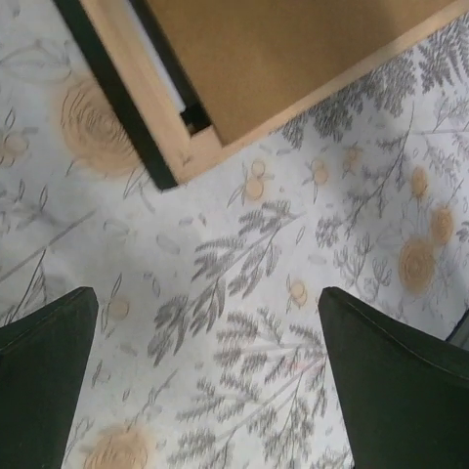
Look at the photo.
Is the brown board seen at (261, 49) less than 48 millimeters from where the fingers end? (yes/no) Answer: no
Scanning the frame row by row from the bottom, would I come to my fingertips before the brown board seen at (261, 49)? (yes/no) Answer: yes
